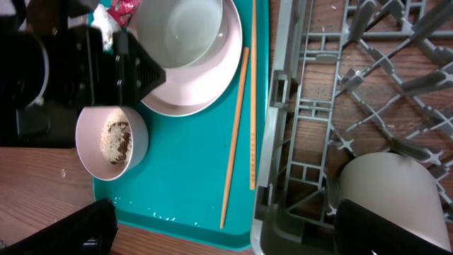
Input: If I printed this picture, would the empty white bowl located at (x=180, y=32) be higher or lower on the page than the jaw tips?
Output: higher
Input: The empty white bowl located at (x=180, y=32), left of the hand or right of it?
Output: left
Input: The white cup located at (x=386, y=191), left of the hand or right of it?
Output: right
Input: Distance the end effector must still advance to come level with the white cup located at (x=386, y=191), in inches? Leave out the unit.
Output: 2.6
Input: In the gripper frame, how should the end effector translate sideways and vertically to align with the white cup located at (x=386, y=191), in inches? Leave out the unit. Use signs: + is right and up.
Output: 4.8, -1.8
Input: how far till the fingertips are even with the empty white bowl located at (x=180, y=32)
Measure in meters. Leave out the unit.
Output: 0.279
